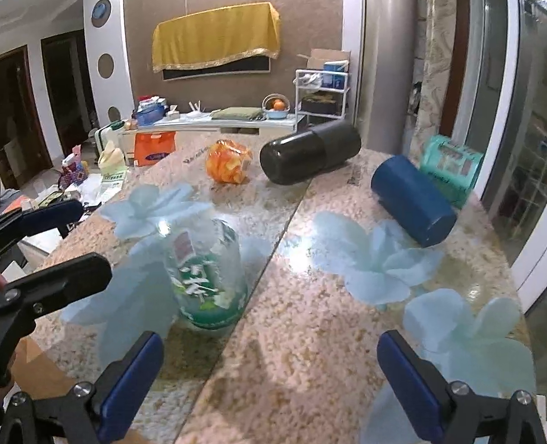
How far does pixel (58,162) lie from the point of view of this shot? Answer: 282.1 centimetres.
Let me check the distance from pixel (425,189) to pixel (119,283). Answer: 37.9 centimetres or so.
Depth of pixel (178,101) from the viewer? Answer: Close to 222.5 centimetres.
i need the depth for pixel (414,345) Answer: It's about 19.2 centimetres away.
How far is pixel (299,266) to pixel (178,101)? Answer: Just about 247.3 centimetres.
